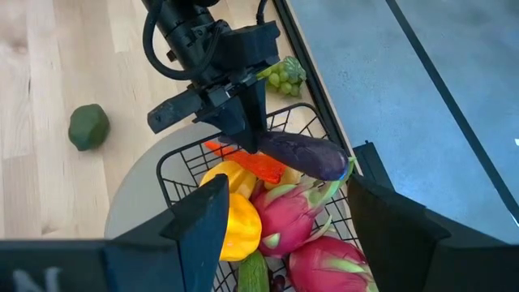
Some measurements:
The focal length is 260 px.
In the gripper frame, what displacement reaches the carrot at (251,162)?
1.8 centimetres to the left, 9.7 centimetres down, 23.9 centimetres forward

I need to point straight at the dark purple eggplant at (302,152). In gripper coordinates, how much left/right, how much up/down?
3.0 centimetres to the right, 3.4 centimetres down

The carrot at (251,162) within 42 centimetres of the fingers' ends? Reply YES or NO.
YES

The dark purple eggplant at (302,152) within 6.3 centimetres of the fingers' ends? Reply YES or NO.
NO

